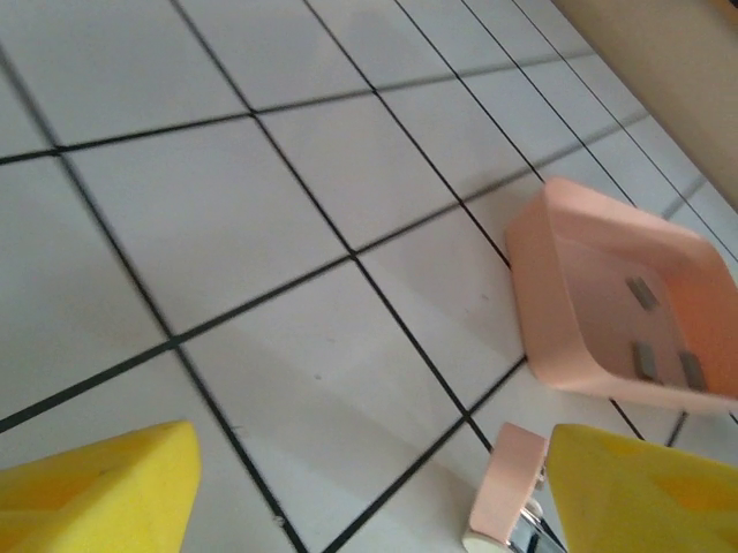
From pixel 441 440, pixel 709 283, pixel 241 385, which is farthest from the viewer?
pixel 709 283

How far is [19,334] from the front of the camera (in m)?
0.16

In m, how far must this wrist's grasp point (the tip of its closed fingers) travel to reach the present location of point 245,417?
0.10

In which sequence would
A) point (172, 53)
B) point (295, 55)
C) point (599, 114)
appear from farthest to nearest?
1. point (599, 114)
2. point (295, 55)
3. point (172, 53)

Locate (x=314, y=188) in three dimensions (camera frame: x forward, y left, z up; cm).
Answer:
(25.1, 2.9, 5.0)

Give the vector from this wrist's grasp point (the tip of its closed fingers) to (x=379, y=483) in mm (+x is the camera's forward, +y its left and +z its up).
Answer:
(98, -4, -52)

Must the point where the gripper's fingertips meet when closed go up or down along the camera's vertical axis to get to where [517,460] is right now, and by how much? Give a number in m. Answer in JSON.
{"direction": "down", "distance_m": 0.025}

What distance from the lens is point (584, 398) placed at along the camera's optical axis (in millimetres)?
269

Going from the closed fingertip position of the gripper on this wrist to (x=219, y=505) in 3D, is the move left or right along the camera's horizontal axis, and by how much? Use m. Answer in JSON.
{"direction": "left", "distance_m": 0.054}

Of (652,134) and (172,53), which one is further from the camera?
(652,134)

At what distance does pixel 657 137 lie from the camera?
51.5cm

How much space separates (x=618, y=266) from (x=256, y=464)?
0.30 metres

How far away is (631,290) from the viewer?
0.34 m

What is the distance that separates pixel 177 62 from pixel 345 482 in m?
0.23

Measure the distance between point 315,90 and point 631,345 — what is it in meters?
0.27

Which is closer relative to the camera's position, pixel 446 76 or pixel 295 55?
pixel 295 55

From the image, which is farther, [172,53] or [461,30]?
[461,30]

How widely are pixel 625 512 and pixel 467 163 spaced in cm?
28.6

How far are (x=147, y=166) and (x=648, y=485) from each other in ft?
0.72

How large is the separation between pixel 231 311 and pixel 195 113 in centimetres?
11.4

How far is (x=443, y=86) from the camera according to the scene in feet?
1.18

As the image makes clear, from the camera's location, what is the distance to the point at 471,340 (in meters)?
0.25

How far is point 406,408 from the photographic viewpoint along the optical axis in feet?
0.70

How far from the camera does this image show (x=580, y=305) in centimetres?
30.6

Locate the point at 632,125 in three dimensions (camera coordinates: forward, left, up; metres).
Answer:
(0.500, -0.294, 0.171)

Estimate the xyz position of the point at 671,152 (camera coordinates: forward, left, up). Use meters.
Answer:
(0.514, -0.347, 0.144)

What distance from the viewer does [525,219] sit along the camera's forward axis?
11.24 inches
